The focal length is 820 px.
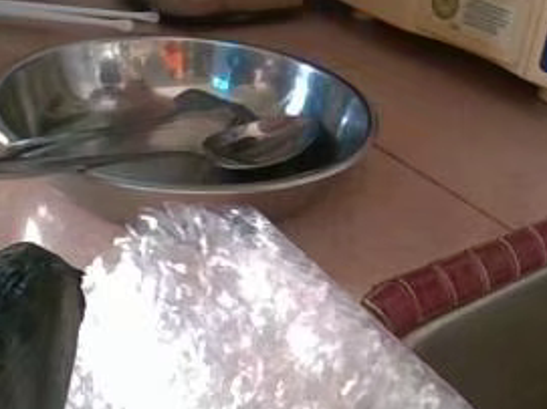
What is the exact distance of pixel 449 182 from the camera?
0.383 m

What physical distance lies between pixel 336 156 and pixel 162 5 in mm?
225

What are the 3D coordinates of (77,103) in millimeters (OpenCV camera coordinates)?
(-88, -45, 374)

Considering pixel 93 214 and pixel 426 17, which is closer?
pixel 93 214

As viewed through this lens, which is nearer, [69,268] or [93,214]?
[69,268]

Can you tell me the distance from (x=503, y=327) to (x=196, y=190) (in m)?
0.149

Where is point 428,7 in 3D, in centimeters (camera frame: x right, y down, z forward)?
(9.2, -11.7, 48.8)

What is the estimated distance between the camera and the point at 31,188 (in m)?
0.339

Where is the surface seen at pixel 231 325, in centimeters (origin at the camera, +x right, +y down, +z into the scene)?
(-1.1, 3.1, 20.8)

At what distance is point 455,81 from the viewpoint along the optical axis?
1.625ft

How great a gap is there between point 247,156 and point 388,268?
0.085 metres

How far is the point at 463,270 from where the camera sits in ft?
1.062

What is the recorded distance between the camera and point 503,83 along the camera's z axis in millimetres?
499

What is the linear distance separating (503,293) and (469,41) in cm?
19.1

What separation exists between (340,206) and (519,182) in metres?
0.100

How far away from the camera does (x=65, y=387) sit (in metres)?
0.095

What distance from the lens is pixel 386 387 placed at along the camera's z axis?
7.32 inches

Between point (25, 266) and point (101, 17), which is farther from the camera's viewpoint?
point (101, 17)

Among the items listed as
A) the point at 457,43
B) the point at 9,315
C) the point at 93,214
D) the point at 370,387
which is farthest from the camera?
the point at 457,43

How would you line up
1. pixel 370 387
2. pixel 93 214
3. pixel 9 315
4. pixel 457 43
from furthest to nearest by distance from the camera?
pixel 457 43
pixel 93 214
pixel 370 387
pixel 9 315

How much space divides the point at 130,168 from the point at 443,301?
14.4 cm

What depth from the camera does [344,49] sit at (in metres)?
0.522

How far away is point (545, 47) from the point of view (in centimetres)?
43.5
